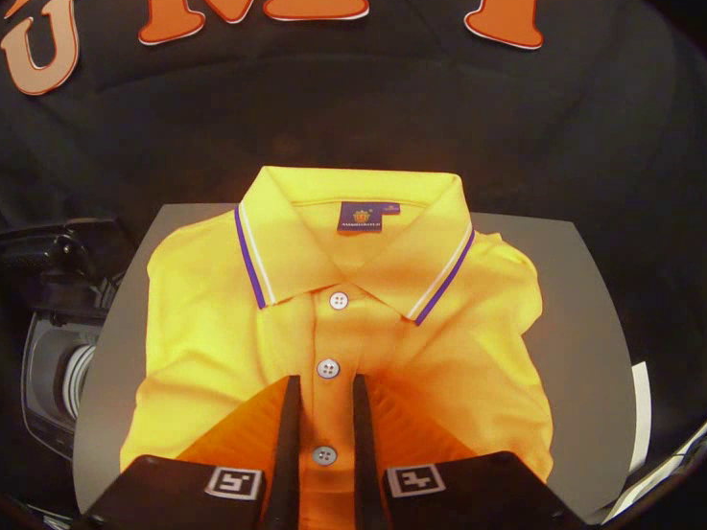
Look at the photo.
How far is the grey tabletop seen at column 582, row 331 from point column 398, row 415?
20 centimeters.
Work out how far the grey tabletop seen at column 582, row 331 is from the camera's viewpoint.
21 centimeters.
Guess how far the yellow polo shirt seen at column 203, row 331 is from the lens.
16 centimeters.
